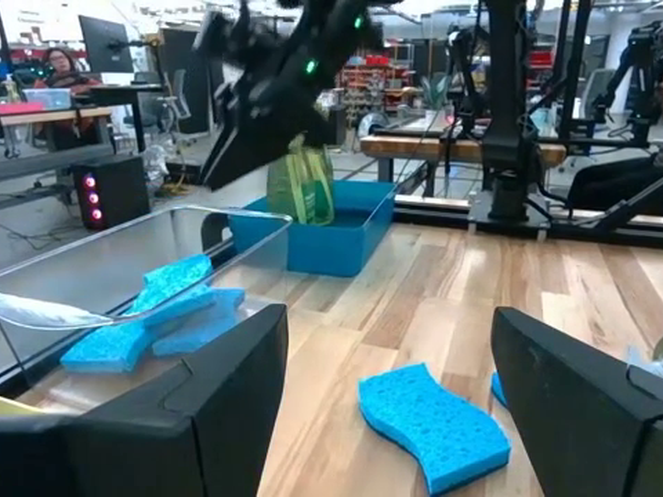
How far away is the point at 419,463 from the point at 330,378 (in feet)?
0.366

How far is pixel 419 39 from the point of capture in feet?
13.253

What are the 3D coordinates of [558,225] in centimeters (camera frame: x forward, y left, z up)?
(68.7, -36.1, 3.6)

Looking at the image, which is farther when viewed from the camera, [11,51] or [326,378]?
[11,51]

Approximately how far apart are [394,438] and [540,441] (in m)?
0.247

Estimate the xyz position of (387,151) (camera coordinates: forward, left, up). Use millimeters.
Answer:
(1838, -233, 401)

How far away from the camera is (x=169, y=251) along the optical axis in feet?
1.776

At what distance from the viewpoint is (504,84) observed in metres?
0.624

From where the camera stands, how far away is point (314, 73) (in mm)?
385

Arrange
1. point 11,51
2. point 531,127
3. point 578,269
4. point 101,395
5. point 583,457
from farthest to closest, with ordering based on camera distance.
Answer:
point 11,51 → point 531,127 → point 578,269 → point 101,395 → point 583,457

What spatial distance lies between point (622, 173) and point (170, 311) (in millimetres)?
2045

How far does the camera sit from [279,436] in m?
0.325

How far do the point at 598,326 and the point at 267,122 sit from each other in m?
0.388

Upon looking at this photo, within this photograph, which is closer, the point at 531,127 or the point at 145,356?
the point at 145,356

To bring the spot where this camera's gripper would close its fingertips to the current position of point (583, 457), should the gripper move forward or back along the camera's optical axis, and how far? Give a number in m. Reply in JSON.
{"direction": "back", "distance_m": 0.039}

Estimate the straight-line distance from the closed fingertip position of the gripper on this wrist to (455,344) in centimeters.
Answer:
34.4

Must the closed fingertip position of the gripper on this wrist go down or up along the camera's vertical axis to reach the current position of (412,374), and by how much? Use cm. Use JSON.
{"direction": "down", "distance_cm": 8.3}

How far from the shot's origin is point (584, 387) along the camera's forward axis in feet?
0.226

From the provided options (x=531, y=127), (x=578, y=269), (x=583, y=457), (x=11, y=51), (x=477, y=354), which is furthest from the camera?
(x=11, y=51)

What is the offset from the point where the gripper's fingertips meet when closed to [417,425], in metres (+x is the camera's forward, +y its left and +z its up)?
(0.198, -0.044, -0.104)

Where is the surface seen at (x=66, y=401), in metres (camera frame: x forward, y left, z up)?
(0.365, 0.210, -0.122)

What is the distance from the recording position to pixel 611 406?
6.3cm

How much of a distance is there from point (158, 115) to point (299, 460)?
499.5cm

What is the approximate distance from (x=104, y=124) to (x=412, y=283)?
408.3cm

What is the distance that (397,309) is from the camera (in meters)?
0.494

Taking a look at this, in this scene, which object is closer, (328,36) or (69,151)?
(328,36)

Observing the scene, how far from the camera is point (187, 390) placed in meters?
0.065
